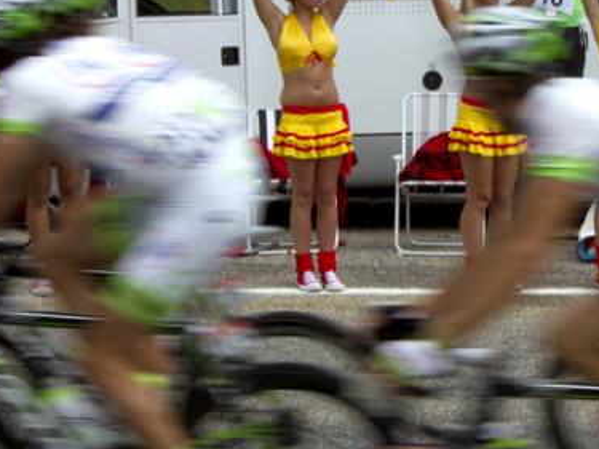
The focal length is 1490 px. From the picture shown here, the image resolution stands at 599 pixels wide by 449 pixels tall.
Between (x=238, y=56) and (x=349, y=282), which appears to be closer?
(x=349, y=282)

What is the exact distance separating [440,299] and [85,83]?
1.10 meters

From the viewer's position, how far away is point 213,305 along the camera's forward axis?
15.0 ft

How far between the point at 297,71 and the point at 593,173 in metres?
5.51

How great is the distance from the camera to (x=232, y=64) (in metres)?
11.4

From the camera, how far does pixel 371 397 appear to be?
414 centimetres

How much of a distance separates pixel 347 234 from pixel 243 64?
1.54 meters

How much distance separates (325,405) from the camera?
4.11m

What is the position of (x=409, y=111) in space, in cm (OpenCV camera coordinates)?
(82, -85, 1126)

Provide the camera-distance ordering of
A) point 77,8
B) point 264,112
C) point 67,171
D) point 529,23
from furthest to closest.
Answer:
point 264,112, point 67,171, point 77,8, point 529,23

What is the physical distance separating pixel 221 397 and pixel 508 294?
0.99 meters

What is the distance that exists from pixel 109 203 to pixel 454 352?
1.11 meters

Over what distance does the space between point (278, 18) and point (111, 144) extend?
5.12 meters

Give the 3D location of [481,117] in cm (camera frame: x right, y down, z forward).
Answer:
(104, -61, 864)

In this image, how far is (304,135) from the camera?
890 cm

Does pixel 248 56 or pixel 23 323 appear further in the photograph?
pixel 248 56

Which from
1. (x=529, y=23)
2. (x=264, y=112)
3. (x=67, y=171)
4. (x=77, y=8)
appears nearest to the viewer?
(x=529, y=23)

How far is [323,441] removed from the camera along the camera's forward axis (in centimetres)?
409

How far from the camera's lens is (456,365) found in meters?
3.57

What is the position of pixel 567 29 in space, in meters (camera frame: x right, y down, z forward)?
(0.66, -0.48, 3.70)

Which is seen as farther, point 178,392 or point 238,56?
point 238,56

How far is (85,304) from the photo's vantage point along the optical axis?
4.18m

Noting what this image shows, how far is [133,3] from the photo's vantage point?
11.3 meters
